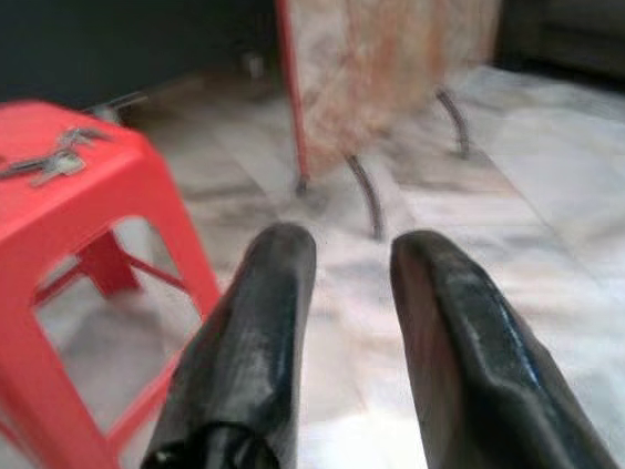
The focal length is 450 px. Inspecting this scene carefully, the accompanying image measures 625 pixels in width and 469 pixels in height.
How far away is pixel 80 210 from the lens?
0.47 metres

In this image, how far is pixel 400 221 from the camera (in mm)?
1091

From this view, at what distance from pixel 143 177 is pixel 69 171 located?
0.08m

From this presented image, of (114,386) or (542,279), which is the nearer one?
(114,386)

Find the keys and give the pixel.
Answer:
[44,162]

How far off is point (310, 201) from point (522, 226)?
52.2cm

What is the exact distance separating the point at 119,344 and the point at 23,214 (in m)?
0.48

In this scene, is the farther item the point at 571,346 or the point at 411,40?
the point at 411,40

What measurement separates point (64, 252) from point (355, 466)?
0.49m

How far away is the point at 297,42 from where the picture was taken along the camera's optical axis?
672 mm

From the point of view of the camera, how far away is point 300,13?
658 millimetres

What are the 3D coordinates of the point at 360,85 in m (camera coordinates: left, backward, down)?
(-0.089, -0.836, -0.277)

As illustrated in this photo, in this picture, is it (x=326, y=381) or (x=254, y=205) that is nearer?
(x=326, y=381)

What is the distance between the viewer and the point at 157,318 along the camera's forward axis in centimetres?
88.2

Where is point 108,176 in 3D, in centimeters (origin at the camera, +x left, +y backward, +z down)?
(22.0, -48.8, -6.2)

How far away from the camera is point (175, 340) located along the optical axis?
84.3 cm

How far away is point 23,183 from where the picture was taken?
1.516 ft

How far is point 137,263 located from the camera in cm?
85.5
